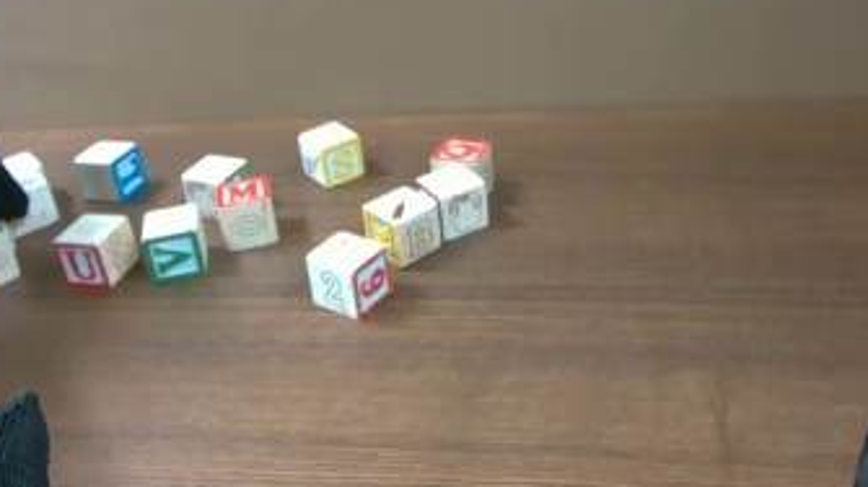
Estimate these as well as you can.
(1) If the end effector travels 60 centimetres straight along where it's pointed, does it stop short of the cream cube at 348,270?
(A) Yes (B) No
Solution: (B) No
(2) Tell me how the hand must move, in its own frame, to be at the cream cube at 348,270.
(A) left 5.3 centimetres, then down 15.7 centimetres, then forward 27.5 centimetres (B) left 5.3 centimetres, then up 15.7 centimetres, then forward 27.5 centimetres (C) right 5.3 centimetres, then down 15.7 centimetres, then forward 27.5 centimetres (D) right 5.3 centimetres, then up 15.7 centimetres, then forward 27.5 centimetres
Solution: (A) left 5.3 centimetres, then down 15.7 centimetres, then forward 27.5 centimetres
